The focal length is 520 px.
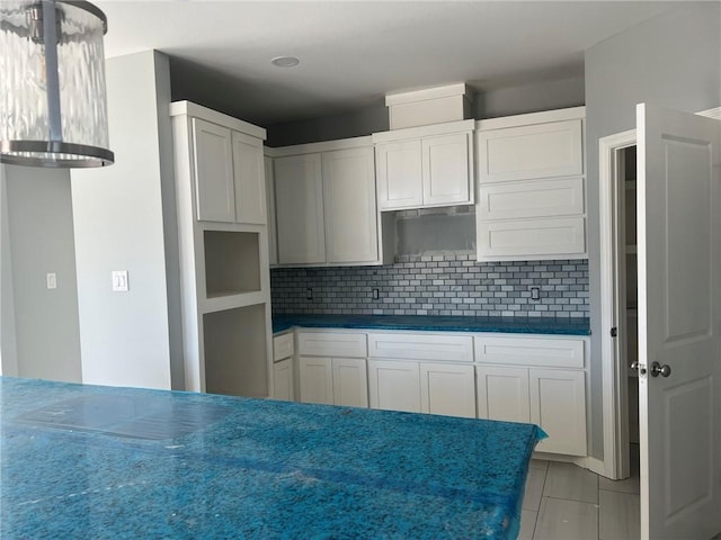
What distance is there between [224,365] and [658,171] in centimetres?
301

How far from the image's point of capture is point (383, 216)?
4051mm

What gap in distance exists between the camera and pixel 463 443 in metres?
1.31

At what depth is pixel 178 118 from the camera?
298cm

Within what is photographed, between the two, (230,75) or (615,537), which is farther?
(230,75)

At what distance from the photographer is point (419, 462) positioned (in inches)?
47.1

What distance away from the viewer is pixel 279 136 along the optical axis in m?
4.76

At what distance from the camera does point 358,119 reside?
4.40m

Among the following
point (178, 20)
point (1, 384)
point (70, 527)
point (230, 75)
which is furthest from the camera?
point (230, 75)

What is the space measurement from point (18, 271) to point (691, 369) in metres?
4.21

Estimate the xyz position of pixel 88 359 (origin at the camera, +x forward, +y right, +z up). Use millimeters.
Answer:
(3178, -1669, -550)

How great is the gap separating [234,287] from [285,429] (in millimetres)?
2509

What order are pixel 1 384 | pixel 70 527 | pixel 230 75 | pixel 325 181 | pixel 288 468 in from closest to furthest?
pixel 70 527
pixel 288 468
pixel 1 384
pixel 230 75
pixel 325 181

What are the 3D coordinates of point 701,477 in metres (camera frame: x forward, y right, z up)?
(2.43, 1.60, -0.98)

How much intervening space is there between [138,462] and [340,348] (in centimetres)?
265

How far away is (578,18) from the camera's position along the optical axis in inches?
108

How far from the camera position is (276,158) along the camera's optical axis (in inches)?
171

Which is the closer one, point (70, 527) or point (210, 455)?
point (70, 527)

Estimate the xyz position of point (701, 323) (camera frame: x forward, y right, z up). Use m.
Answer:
(2.40, 1.58, -0.25)

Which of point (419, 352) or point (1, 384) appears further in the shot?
point (419, 352)

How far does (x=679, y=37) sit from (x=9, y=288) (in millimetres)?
4396

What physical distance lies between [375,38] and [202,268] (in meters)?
1.64

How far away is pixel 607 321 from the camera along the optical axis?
310 centimetres
